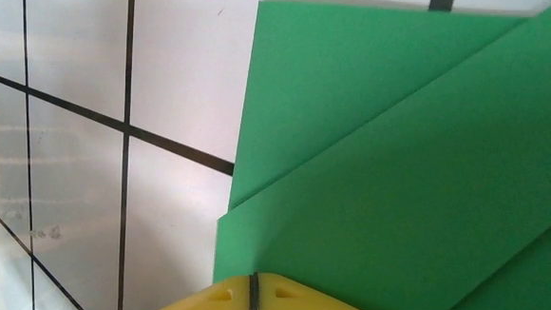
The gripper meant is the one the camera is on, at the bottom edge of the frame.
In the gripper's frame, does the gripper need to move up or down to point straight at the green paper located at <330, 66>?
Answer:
up
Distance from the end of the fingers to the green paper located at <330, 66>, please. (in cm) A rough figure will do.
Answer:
6
